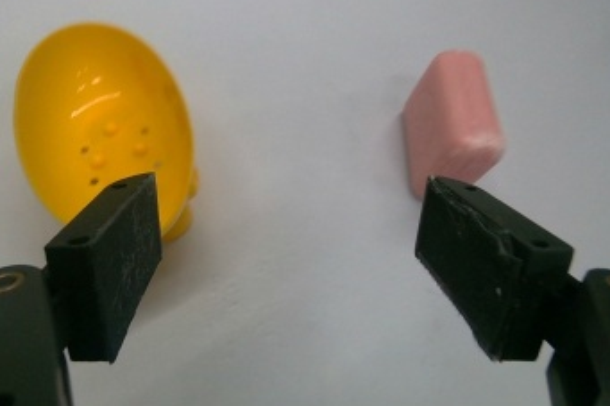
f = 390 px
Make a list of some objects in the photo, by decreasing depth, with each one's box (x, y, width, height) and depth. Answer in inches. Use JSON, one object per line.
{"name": "yellow plastic soap dish", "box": [14, 23, 185, 218], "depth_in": 8.1}
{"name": "pink soap bar", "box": [402, 50, 102, 149], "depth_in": 8.0}

